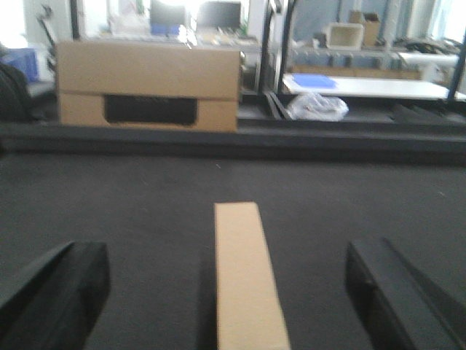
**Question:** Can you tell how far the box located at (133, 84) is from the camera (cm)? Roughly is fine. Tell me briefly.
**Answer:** The depth of the box located at (133, 84) is 90 cm.

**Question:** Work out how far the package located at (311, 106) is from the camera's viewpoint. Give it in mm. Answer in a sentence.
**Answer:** Along the camera's viewing axis, the package located at (311, 106) is 1631 mm out.

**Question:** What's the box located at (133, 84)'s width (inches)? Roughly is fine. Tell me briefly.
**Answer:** In reality, the box located at (133, 84) is 8 in wide.

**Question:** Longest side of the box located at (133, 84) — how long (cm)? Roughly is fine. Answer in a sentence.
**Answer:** Tip to tip, the box located at (133, 84) measures about 45 cm.

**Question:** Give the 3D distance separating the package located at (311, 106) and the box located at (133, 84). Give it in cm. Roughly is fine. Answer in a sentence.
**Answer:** The package located at (311, 106) and the box located at (133, 84) sit about 96 cm from each other.

